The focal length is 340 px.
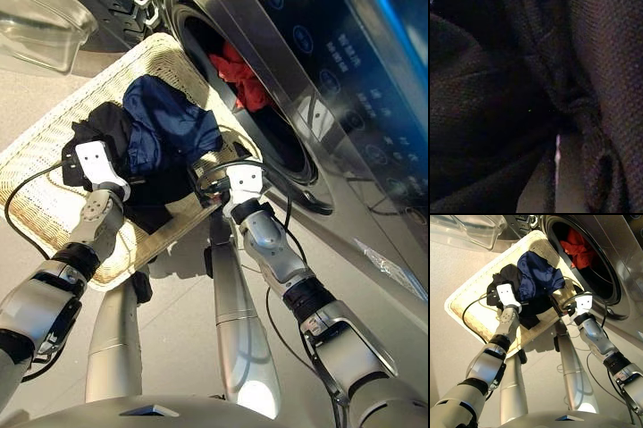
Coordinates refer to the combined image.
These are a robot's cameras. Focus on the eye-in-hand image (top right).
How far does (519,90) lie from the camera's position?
0.10 m

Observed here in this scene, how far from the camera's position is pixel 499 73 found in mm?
100

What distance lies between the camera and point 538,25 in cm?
10.0

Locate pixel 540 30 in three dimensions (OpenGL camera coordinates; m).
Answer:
(0.001, 0.023, -0.100)

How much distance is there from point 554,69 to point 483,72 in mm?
20

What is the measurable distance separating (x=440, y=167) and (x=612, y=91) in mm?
53

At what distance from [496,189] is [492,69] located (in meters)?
0.03

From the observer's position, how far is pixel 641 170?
65 mm

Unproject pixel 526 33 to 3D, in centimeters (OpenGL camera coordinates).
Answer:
(-0.3, 2.2, -10.3)

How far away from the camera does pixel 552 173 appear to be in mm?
85

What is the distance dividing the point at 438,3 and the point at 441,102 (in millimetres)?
32

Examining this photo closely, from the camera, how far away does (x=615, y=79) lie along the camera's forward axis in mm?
67

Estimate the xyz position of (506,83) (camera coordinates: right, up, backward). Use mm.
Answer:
(-9, 7, -100)

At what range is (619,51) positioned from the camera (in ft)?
0.21

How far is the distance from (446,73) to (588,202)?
5.2 cm

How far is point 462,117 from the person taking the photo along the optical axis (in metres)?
0.10

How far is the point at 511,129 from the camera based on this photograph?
10.5cm
